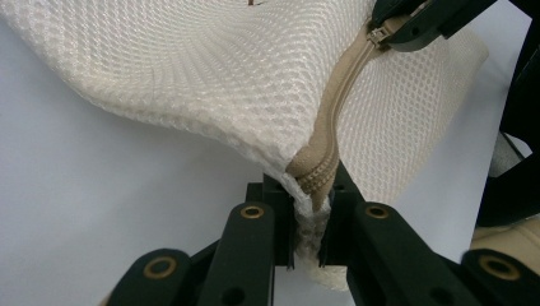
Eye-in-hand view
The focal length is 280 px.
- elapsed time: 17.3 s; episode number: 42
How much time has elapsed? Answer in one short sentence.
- The elapsed time is 17.3 s.
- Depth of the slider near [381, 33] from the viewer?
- roughly 0.150 m
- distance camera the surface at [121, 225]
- roughly 0.110 m
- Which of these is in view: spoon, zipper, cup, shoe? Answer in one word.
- Zipper
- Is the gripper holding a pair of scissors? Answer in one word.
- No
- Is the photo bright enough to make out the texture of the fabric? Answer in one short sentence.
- Yes, the light is bright enough to show the weave of the fabric.
